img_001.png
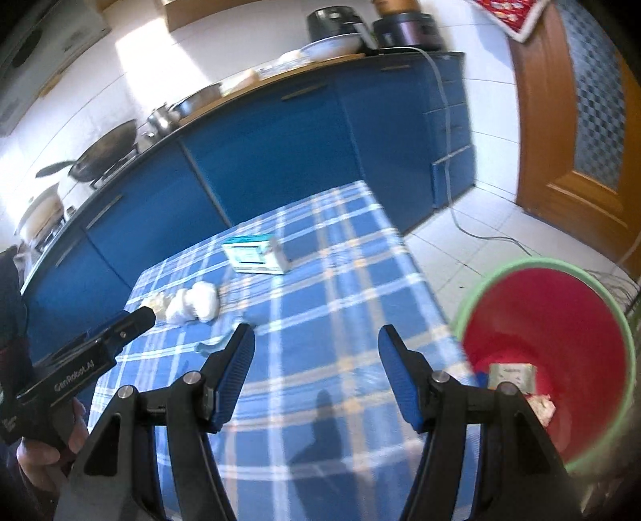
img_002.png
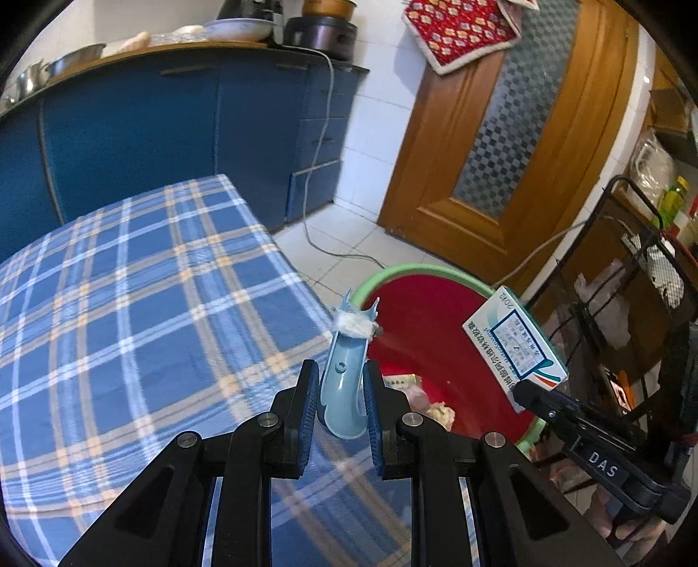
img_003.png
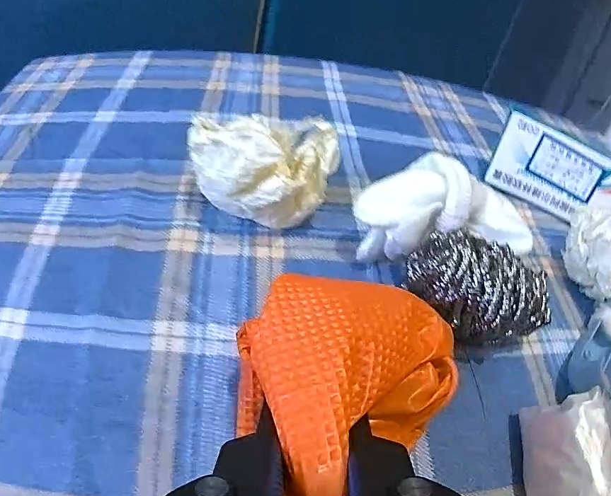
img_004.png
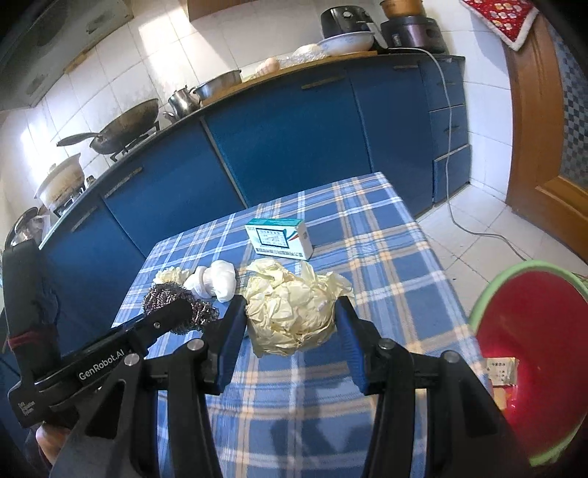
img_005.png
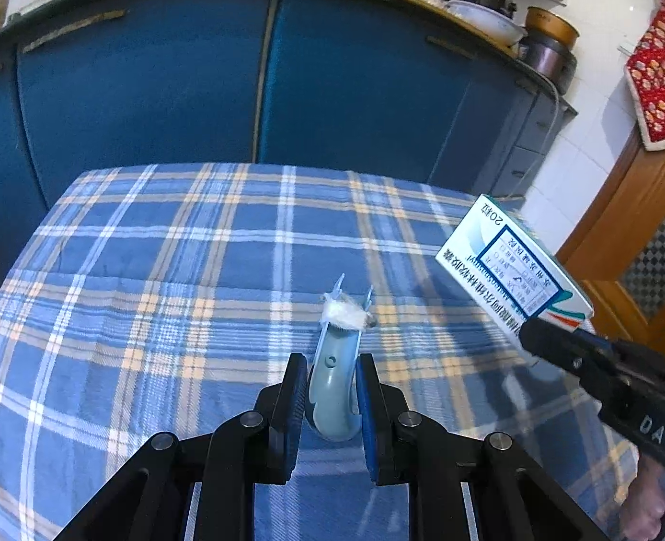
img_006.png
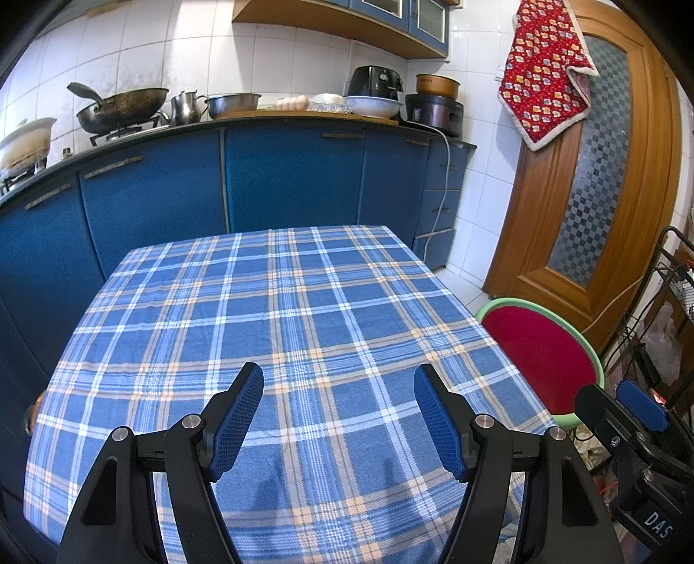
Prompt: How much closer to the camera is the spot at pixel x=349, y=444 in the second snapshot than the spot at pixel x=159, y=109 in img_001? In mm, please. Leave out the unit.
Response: 534

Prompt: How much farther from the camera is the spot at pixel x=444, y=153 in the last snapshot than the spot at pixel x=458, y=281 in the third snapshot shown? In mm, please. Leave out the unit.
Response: 907

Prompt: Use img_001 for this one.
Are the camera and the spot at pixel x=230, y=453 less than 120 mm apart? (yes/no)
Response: No

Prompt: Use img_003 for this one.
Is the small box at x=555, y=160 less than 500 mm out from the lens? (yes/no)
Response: Yes

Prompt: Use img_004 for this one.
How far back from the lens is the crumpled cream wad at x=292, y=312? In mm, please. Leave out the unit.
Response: 107

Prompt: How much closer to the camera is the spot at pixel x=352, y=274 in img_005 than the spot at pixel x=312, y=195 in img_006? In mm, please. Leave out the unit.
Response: 577

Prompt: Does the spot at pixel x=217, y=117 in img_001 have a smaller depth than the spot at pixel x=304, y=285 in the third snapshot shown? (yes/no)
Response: No

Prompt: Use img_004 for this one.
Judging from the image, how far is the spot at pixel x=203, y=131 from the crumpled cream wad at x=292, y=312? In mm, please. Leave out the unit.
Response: 578

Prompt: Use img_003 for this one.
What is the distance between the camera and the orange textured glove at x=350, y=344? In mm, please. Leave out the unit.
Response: 105

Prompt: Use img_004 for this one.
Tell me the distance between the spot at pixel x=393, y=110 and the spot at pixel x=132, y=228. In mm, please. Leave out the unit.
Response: 970

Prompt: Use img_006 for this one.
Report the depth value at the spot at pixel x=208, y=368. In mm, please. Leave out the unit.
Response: 235

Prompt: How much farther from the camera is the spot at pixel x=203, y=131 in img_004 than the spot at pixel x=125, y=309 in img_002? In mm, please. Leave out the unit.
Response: 346

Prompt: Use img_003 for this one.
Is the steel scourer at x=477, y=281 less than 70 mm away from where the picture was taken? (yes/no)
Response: No

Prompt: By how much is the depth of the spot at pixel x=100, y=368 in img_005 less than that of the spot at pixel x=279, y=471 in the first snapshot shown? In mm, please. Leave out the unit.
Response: 21

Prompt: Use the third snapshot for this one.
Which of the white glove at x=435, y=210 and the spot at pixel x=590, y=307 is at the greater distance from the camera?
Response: spot at pixel x=590, y=307

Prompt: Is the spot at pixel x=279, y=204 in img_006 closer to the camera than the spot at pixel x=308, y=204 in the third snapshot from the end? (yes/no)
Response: No

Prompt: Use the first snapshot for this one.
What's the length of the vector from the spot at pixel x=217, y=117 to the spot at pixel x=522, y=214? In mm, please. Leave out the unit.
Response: 1363

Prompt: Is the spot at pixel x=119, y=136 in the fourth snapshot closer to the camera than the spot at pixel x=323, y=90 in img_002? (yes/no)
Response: Yes

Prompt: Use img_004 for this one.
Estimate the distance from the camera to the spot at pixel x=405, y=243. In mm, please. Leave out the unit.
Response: 243

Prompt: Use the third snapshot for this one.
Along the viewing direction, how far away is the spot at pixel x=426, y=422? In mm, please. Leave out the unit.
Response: 128

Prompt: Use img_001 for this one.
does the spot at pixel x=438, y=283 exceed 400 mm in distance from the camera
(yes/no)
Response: Yes

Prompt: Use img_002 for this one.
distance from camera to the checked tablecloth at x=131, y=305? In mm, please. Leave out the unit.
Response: 176

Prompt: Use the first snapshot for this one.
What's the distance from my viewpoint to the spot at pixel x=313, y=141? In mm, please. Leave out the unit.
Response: 668

